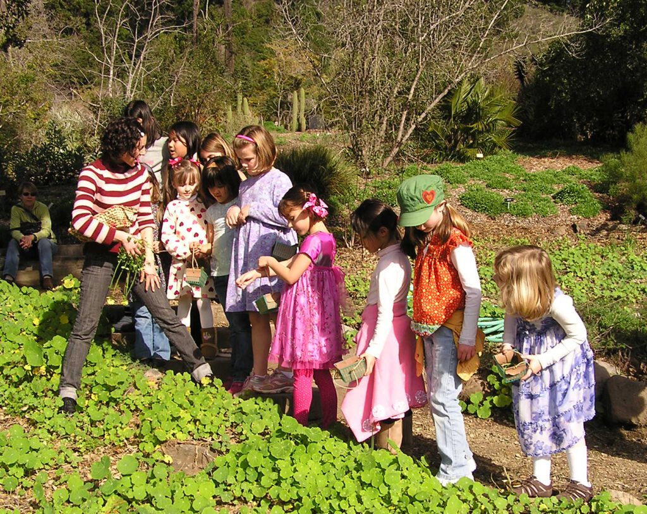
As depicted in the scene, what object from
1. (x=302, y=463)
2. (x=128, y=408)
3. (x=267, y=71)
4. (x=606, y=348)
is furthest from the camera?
(x=267, y=71)

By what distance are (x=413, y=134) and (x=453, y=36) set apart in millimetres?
2342

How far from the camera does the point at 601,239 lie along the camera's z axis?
8852mm

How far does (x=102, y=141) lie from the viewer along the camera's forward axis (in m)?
4.02

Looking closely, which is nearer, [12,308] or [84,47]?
[12,308]

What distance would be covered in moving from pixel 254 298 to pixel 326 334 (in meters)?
0.62

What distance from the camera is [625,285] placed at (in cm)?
669

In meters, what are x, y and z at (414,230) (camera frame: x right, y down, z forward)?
(0.45, -0.13, 3.41)

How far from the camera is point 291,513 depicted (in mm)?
3086

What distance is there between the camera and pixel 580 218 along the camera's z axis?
9656 mm

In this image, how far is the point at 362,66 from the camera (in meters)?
10.0

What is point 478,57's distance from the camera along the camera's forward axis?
12039 mm

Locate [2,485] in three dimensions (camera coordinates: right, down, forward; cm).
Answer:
(-158, 113, 337)

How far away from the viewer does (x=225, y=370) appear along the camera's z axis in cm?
491

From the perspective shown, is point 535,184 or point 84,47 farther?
point 84,47

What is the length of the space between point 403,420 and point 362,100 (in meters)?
7.20

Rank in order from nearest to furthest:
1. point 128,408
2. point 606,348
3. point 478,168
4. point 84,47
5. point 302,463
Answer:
point 302,463 < point 128,408 < point 606,348 < point 478,168 < point 84,47

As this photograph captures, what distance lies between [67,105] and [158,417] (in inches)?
608

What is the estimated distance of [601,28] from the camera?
43.8 feet

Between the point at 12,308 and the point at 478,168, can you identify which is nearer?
the point at 12,308

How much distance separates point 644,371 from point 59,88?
769 inches

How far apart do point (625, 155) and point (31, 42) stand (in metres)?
13.3

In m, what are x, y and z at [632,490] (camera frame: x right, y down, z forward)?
(1.59, 1.20, 3.52)
